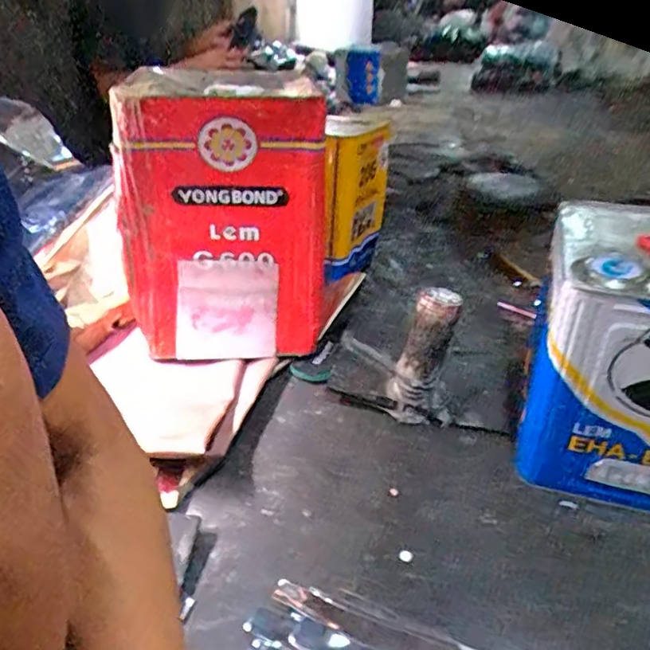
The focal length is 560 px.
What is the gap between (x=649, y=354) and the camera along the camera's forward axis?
51.5 cm

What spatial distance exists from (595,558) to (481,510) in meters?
0.120

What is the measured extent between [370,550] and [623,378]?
30.6 cm

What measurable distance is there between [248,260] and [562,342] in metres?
0.409

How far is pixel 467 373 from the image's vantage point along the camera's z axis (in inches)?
31.77

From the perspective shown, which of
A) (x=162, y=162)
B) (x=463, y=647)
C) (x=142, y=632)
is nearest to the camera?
(x=142, y=632)

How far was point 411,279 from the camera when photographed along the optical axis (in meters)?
0.977

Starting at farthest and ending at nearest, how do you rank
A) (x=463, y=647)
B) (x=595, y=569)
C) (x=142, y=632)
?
1. (x=595, y=569)
2. (x=463, y=647)
3. (x=142, y=632)

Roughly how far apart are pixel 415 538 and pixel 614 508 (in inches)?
8.53

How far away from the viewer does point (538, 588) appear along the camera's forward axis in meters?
0.555

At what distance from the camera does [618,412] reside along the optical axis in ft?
1.836

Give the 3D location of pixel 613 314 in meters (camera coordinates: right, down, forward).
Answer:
(0.260, -0.010, 0.508)

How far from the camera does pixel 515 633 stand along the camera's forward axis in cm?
51.7

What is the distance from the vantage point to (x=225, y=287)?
0.772m

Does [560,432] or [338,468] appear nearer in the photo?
[560,432]

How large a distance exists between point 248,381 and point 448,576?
13.78 inches

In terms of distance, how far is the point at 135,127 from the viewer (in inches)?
25.17

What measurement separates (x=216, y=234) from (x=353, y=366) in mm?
259

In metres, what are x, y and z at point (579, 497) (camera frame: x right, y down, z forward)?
(0.279, 0.189, 0.619)

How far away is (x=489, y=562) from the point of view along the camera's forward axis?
57.9 centimetres

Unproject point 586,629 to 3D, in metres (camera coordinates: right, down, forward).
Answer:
(0.242, 0.282, 0.522)

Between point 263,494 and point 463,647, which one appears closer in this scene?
point 463,647

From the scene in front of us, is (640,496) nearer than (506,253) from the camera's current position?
Yes
